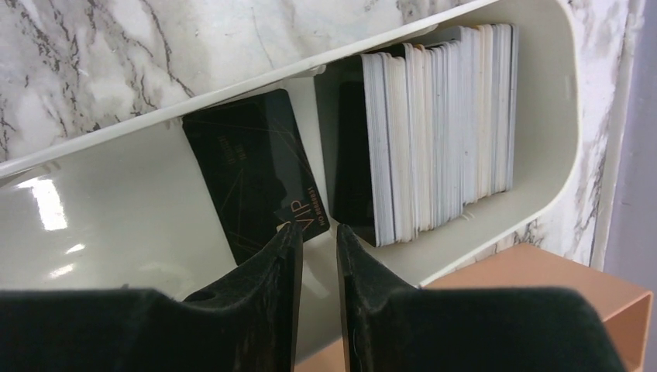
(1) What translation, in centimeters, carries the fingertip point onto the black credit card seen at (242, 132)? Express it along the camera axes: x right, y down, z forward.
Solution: (-4.0, -4.7, 2.3)
